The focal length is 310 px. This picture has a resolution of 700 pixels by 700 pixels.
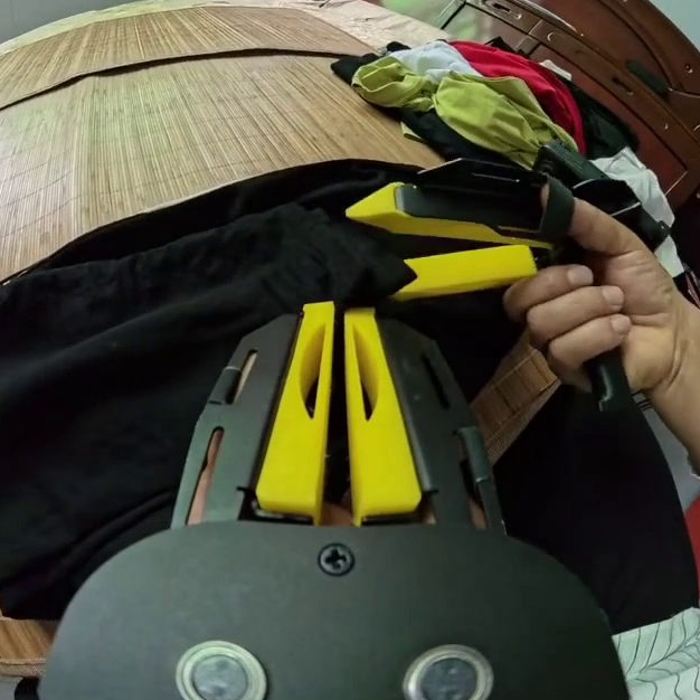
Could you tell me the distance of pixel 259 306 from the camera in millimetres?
243

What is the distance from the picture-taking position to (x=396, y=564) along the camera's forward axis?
0.050 metres

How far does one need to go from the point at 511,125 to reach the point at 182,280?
565 mm

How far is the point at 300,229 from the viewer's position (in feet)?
0.932

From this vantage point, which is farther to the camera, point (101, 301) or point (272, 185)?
point (272, 185)

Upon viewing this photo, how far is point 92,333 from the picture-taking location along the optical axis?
20.2 cm

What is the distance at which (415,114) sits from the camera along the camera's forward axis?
0.495m

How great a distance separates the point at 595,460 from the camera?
296 mm

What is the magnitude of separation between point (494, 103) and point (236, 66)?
0.528 metres

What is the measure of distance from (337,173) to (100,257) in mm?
265

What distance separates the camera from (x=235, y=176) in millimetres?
335

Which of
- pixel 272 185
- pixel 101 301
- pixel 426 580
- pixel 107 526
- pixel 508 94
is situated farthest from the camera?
pixel 508 94

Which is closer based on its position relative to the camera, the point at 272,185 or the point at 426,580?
the point at 426,580

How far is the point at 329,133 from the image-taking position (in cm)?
42.4

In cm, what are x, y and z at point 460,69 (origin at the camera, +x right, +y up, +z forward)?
(22.8, 54.4, 44.3)

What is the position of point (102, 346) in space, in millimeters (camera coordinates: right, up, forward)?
(-181, -2, 188)

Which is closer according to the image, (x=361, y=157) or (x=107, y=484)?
(x=107, y=484)

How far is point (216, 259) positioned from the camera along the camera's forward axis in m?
0.255

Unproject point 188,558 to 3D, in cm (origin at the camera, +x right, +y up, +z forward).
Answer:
(-2.9, -4.0, 4.8)

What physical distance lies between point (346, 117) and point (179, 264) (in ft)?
1.391

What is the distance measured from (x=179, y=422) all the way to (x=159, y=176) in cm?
30.6

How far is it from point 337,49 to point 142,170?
727mm

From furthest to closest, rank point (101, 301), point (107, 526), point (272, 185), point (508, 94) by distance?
point (508, 94)
point (272, 185)
point (101, 301)
point (107, 526)
